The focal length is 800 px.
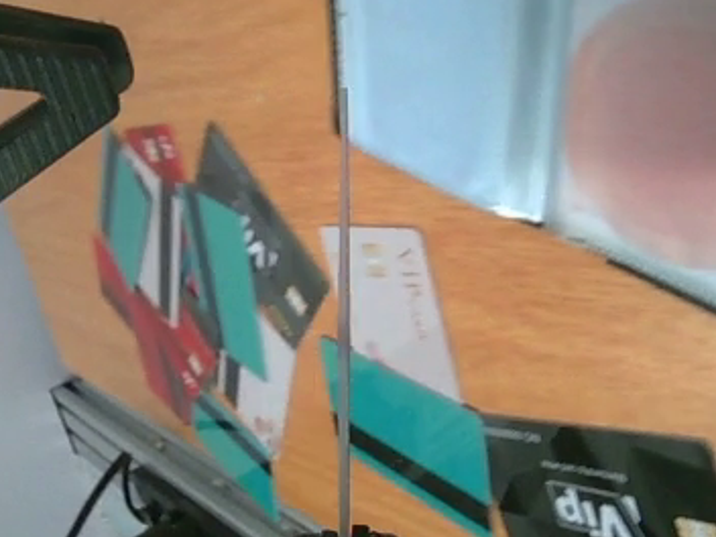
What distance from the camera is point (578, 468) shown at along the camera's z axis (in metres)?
0.222

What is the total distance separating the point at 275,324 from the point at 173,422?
7.75 inches

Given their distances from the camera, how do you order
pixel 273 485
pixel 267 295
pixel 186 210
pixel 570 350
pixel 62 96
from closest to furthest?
pixel 62 96 < pixel 570 350 < pixel 267 295 < pixel 186 210 < pixel 273 485

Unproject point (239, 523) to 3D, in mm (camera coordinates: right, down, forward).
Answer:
(-69, 149, 460)

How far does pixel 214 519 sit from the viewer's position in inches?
19.08

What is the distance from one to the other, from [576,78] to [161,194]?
0.255 m

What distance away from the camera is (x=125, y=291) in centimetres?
47.7

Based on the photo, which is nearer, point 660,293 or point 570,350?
point 660,293

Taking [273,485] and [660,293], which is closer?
[660,293]

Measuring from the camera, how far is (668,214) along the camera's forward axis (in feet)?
0.528

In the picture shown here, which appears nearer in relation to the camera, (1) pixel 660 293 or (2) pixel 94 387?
(1) pixel 660 293

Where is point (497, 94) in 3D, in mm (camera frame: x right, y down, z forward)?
(31, -39, 182)

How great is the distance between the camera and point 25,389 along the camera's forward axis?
75.5 cm

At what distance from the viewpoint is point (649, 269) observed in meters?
0.171

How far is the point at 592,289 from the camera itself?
0.194 meters

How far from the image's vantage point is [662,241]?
0.165 metres

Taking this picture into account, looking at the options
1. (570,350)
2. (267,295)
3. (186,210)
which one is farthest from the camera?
(186,210)

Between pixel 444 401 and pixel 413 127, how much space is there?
0.096 metres

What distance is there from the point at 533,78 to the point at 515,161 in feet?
0.067

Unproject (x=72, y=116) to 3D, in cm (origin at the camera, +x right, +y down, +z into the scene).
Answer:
(-6.5, -3.4, 18.2)

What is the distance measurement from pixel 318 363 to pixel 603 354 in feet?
0.472

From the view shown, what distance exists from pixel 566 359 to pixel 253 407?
21.3cm

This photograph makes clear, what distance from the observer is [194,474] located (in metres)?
0.507
